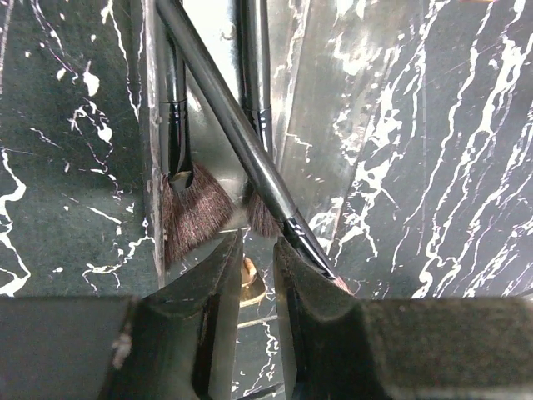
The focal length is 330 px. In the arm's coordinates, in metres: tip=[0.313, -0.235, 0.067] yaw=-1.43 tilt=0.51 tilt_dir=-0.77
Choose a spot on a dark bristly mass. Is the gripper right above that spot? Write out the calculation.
Dark bristly mass: at (196, 212)
Going straight down, the gripper lands at: (224, 195)
Offset right in the picture ≈ -0.017 m
Offset up in the picture ≈ -0.006 m
Picture right, in the arm's axes = (cos(yaw), sin(yaw)) = (cos(-1.43), sin(-1.43)) = (0.140, -0.990)
Picture up, in the arm's axes = (-sin(yaw), cos(yaw)) = (0.990, 0.140)
Move = offset right × picture right + offset up × picture up = -0.017 × (0.140, -0.990) + (-0.006) × (0.990, 0.140) = (-0.008, 0.016) m
Goal = tip + move = (0.313, -0.235) + (-0.008, 0.016) = (0.305, -0.219) m
Length of the move = √((-0.008)² + 0.016²) = 0.018 m
Lined up (within 0.02 m)? 0.018 < 0.02, so yes
